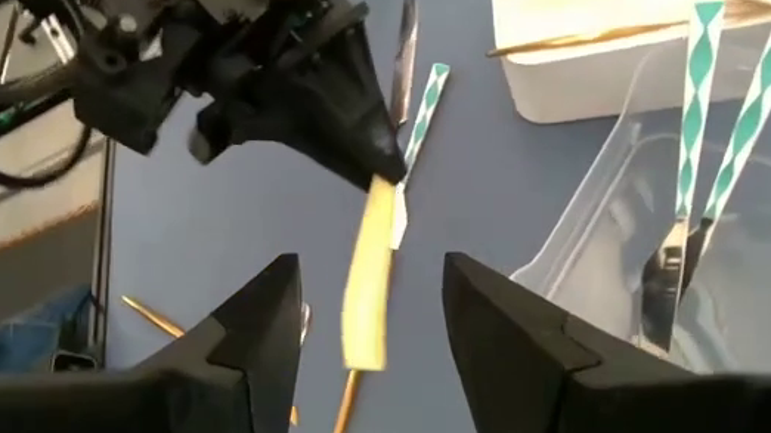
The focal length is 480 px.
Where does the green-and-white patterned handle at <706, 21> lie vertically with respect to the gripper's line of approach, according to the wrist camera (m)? up: 0.056
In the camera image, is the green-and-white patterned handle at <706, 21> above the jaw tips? yes
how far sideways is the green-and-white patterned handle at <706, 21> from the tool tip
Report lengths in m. right: 0.195
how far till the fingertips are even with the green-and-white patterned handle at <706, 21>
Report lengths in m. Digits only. 0.179
